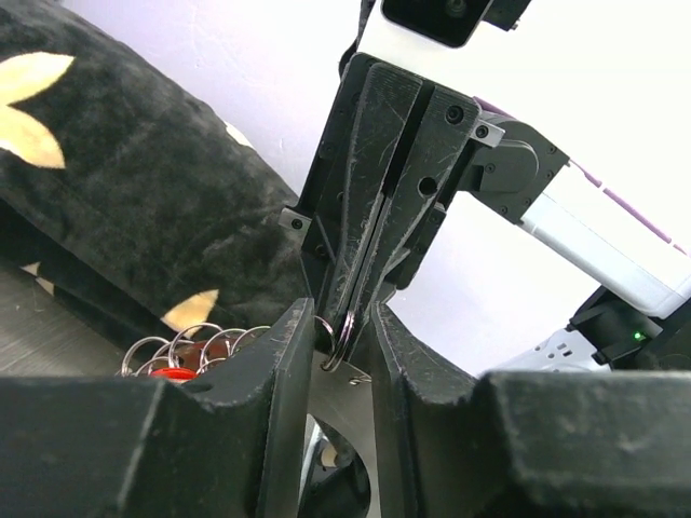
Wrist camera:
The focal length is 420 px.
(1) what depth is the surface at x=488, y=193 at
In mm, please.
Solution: 279
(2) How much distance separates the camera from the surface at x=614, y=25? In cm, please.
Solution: 58.1
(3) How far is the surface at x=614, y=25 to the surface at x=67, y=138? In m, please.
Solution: 0.688
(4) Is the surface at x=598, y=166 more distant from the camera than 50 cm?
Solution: Yes.
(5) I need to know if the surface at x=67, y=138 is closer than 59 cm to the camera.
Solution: Yes.
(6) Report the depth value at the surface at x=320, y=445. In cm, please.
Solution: 52.1
